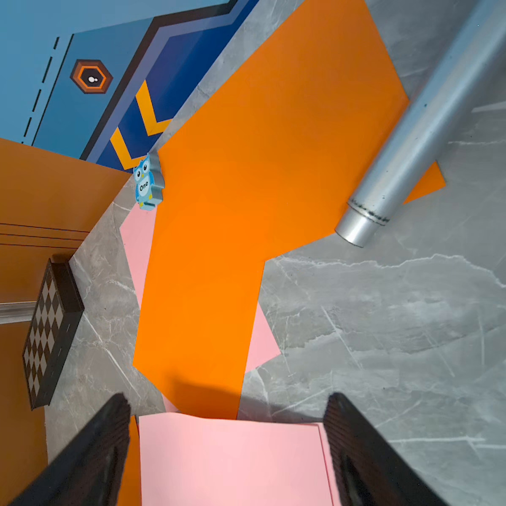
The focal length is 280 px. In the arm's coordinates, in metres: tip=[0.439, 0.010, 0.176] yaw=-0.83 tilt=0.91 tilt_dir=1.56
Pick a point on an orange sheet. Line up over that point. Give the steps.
Orange sheet: at (266, 162)
Going straight down, the gripper lands at: (379, 338)
Error right in the image: about -0.100 m
Error up in the image: about 0.154 m
Image right, in the arm's axes = (cos(yaw), sin(yaw)) = (cos(-0.83), sin(-0.83)) = (0.675, -0.738)
Image up, in the arm's axes = (-sin(yaw), cos(yaw)) = (0.738, 0.675)
Move = error right * image right + error up * image up = -0.100 * (0.675, -0.738) + 0.154 * (0.738, 0.675) = (0.046, 0.178) m
New position = tip + move = (0.439, 0.010) + (0.046, 0.178) = (0.485, 0.188) m
Distance to move = sqrt(0.046^2 + 0.178^2) = 0.184 m
Lined up already (within 0.02 m)? 0.184 >= 0.02, so no
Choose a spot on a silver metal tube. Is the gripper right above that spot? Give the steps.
Silver metal tube: at (496, 20)
Going straight down, the gripper lands at: (379, 338)
Error right in the image: about 0.077 m
Error up in the image: about 0.172 m
Image right, in the arm's axes = (cos(yaw), sin(yaw)) = (cos(-0.83), sin(-0.83)) = (0.675, -0.738)
Image up, in the arm's axes = (-sin(yaw), cos(yaw)) = (0.738, 0.675)
Move = error right * image right + error up * image up = 0.077 * (0.675, -0.738) + 0.172 * (0.738, 0.675) = (0.179, 0.059) m
New position = tip + move = (0.439, 0.010) + (0.179, 0.059) = (0.618, 0.069) m
Distance to move = sqrt(0.179^2 + 0.059^2) = 0.188 m
Lined up (within 0.02 m)? 0.188 >= 0.02, so no
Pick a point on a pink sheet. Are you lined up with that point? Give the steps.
Pink sheet: at (224, 462)
Going straight down, the gripper lands at: (379, 338)
Error right in the image: about -0.159 m
Error up in the image: about -0.142 m
Image right, in the arm's axes = (cos(yaw), sin(yaw)) = (cos(-0.83), sin(-0.83)) = (0.675, -0.738)
Image up, in the arm's axes = (-sin(yaw), cos(yaw)) = (0.738, 0.675)
Move = error right * image right + error up * image up = -0.159 * (0.675, -0.738) + (-0.142) * (0.738, 0.675) = (-0.212, 0.021) m
New position = tip + move = (0.439, 0.010) + (-0.212, 0.021) = (0.227, 0.031) m
Distance to move = sqrt((-0.212)^2 + 0.021^2) = 0.213 m
Lined up (within 0.02 m)? 0.213 >= 0.02, so no
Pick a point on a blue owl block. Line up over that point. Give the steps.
Blue owl block: at (148, 176)
Going straight down, the gripper lands at: (379, 338)
Error right in the image: about -0.296 m
Error up in the image: about 0.181 m
Image right, in the arm's axes = (cos(yaw), sin(yaw)) = (cos(-0.83), sin(-0.83)) = (0.675, -0.738)
Image up, in the arm's axes = (-sin(yaw), cos(yaw)) = (0.738, 0.675)
Move = error right * image right + error up * image up = -0.296 * (0.675, -0.738) + 0.181 * (0.738, 0.675) = (-0.066, 0.341) m
New position = tip + move = (0.439, 0.010) + (-0.066, 0.341) = (0.373, 0.351) m
Distance to move = sqrt((-0.066)^2 + 0.341^2) = 0.347 m
Lined up already (within 0.02 m)? 0.347 >= 0.02, so no
